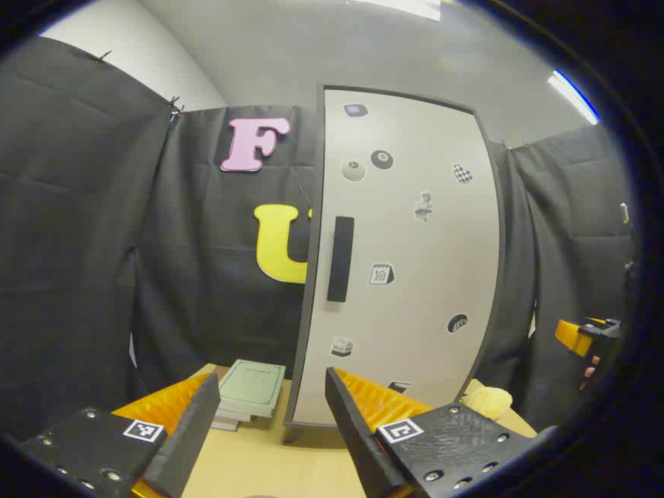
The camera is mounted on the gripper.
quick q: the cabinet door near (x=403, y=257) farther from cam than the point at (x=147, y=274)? no
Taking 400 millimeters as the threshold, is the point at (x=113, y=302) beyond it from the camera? yes
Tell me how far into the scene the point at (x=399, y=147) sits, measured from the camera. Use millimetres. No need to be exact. Relative to the camera, the point at (x=399, y=147) sits at a depth of 433 millimeters.
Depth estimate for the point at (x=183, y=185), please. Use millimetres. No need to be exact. The z-distance from the camera to the point at (x=183, y=185) is 919 millimeters.
